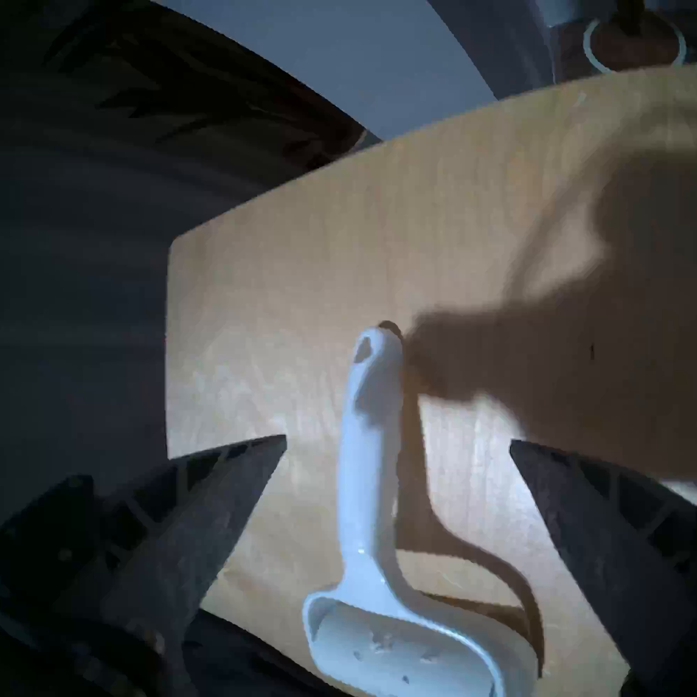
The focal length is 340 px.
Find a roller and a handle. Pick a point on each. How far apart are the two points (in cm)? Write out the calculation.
Roller: at (386, 640), depth ≈ 14.7 cm
Handle: at (370, 422), depth ≈ 15.1 cm
Offset in the image plane ≈ 10.9 cm
Depth offset = 15.1 - 14.7 = 0.4 cm
Straight-line distance = √(offset in the image plane² + depth offset²) = √(10.9² + 0.4²) = 10.9 cm
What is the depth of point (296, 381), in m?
0.227
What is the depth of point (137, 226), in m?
0.783
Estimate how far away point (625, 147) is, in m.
0.119
